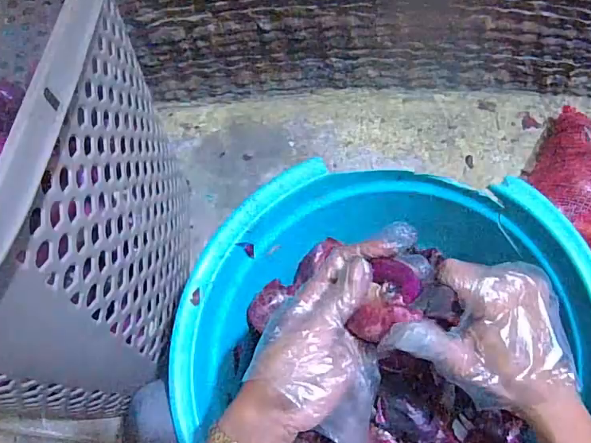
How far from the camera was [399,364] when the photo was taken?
0.412 meters

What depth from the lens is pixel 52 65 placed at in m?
0.261

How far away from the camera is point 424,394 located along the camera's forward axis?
402 mm

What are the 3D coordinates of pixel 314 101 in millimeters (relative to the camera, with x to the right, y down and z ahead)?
(28, -183, 735)

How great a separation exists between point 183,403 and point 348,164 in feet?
1.340

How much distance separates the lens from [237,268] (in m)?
0.448

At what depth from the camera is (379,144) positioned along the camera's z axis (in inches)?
27.09

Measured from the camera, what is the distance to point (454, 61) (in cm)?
65.0

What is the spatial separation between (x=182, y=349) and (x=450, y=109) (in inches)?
20.64

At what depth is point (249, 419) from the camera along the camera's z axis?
0.987ft

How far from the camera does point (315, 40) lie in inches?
25.17

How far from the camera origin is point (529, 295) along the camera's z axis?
1.028 feet

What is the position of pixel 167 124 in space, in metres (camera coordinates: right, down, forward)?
(-0.201, -0.156, 0.751)

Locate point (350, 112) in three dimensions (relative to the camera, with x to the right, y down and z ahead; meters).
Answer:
(0.079, -0.163, 0.715)
